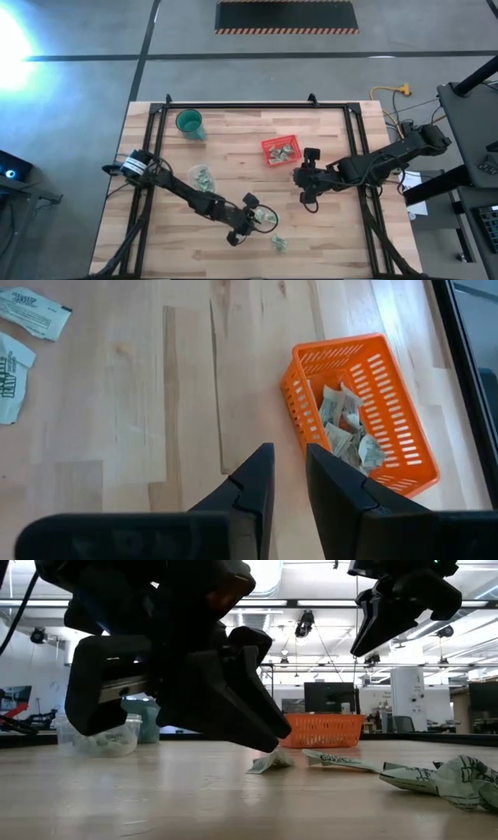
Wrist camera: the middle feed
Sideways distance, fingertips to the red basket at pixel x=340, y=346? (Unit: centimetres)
Probably 5.4 centimetres to the right.
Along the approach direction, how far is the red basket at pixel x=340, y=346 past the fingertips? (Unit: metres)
0.163 metres along the approach axis.
